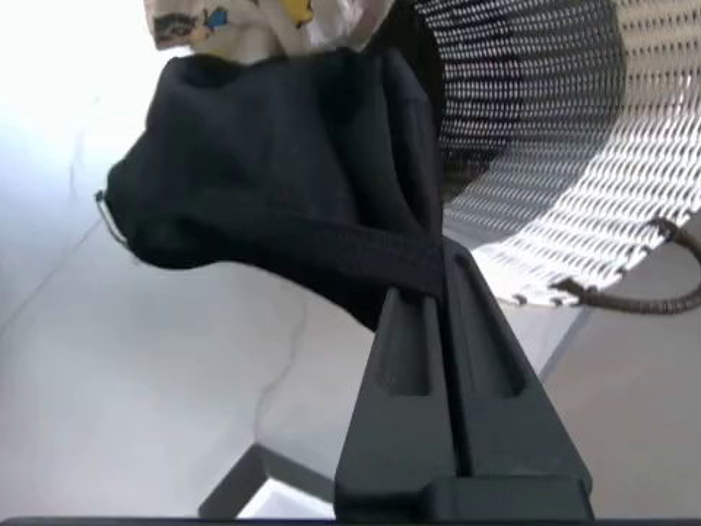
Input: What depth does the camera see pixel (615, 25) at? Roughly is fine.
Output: 51 cm.
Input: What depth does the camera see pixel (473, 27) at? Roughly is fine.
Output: 65 cm.
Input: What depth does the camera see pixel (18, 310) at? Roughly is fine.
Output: 62 cm.
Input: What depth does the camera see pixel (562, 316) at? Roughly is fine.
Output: 113 cm.
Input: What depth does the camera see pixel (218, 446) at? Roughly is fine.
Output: 81 cm.
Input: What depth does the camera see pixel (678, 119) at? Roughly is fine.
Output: 51 cm.
